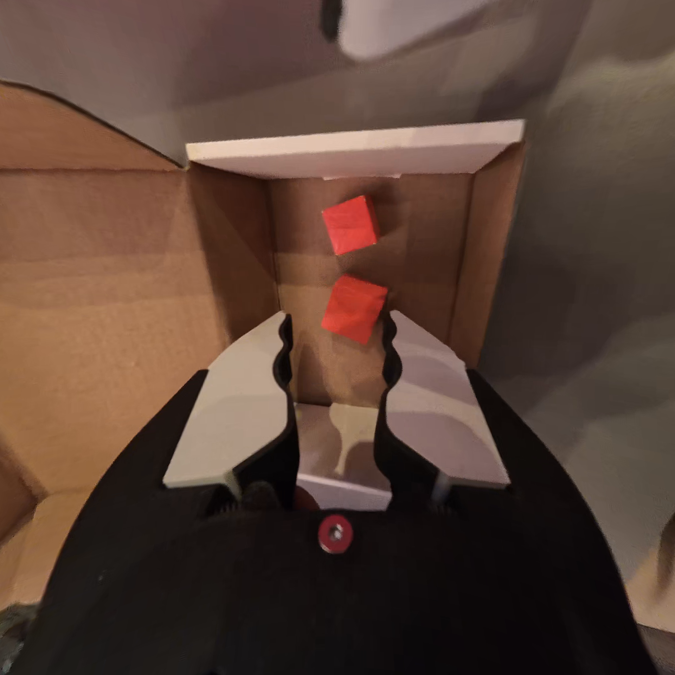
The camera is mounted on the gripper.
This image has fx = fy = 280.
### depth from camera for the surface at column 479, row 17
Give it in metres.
0.105m

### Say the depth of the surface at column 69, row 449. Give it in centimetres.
13.5cm

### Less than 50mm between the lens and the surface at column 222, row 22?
No

